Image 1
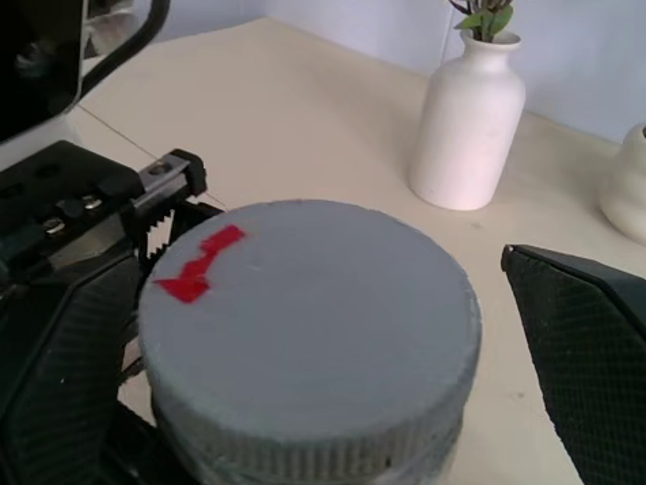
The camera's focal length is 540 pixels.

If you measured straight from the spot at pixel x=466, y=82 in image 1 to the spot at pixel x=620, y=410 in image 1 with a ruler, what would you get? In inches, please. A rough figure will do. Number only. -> 15
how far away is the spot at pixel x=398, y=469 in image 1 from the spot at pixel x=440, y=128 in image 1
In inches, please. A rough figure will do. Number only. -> 16
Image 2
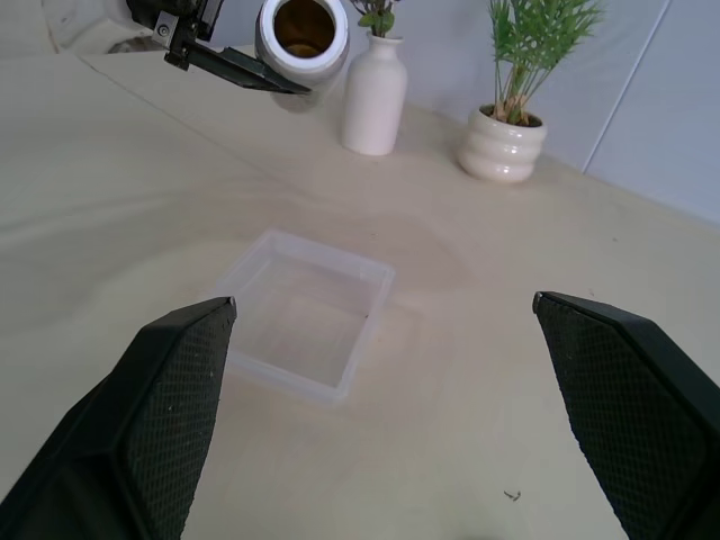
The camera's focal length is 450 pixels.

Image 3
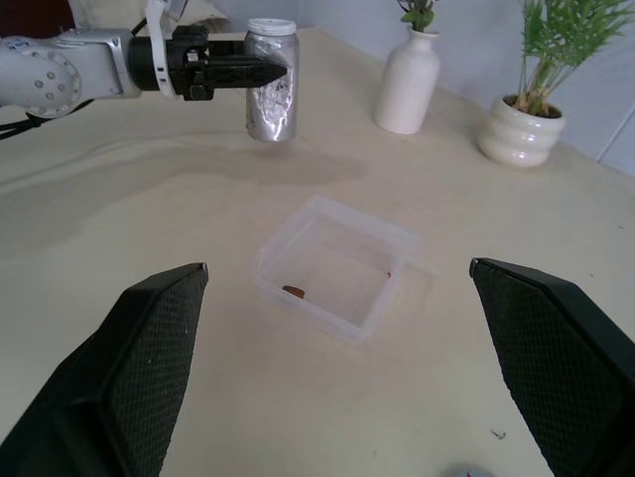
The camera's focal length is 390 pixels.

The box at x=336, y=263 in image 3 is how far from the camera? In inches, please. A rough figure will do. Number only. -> 14
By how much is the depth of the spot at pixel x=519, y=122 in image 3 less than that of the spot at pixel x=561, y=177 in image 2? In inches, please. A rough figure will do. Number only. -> 4
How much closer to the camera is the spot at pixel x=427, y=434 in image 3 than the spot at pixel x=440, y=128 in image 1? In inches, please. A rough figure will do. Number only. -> 8
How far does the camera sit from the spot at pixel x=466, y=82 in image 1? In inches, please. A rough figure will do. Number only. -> 17
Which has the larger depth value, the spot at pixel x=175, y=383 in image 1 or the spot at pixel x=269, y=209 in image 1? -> spot at pixel x=269, y=209 in image 1
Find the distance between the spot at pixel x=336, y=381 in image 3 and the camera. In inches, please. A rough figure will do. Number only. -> 11
